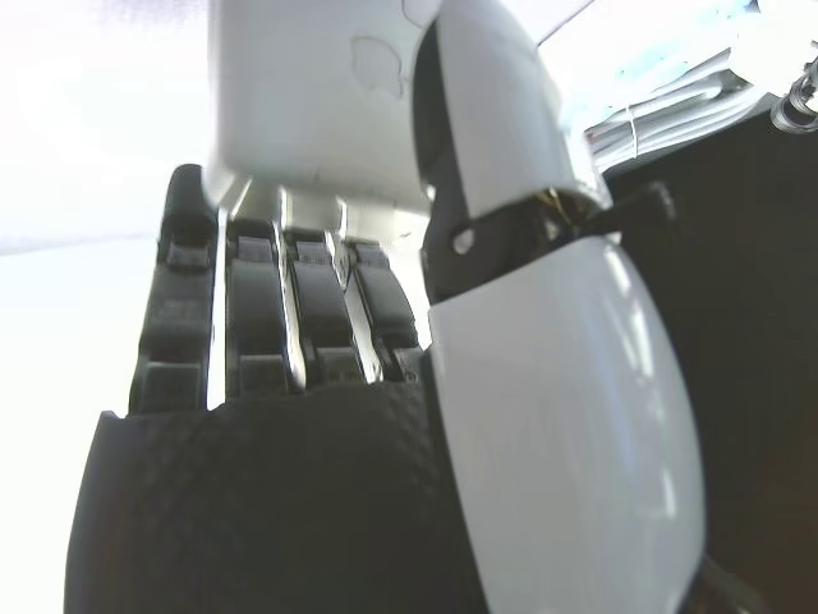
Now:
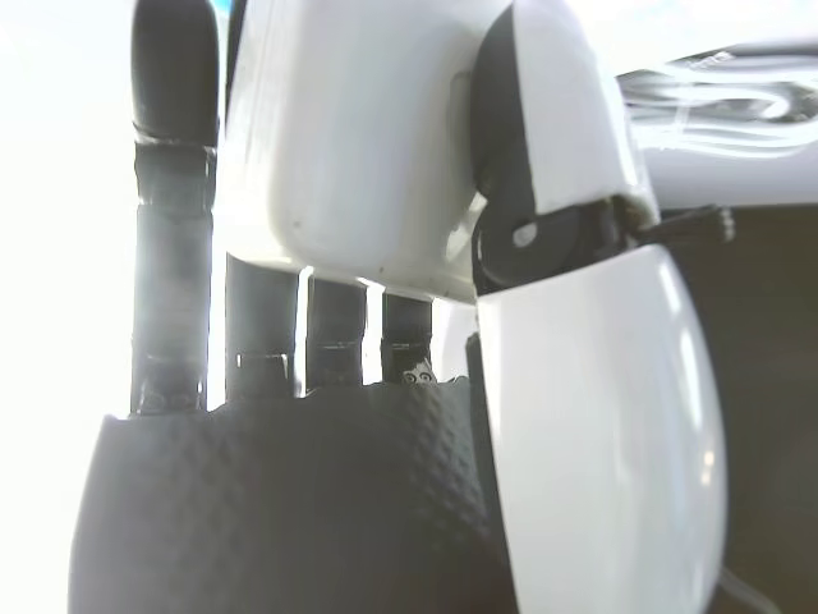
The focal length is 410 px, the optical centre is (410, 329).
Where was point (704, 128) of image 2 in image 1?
[660, 131]
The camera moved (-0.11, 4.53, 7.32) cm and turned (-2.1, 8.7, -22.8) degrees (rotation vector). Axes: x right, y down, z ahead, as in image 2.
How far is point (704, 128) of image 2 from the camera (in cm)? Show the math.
In image 1: (660, 131)
Lens distortion: too large to triangulate
Depth by eye ~ 25.4 cm
